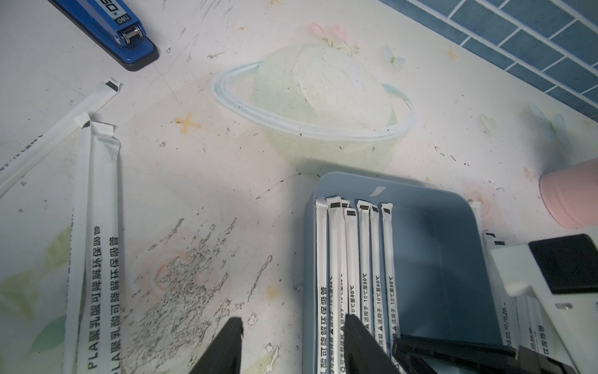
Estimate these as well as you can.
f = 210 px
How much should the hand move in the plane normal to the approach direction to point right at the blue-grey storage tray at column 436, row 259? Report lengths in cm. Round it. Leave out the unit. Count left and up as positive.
-17, -8
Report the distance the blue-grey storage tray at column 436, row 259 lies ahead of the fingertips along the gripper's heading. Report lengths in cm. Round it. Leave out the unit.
12
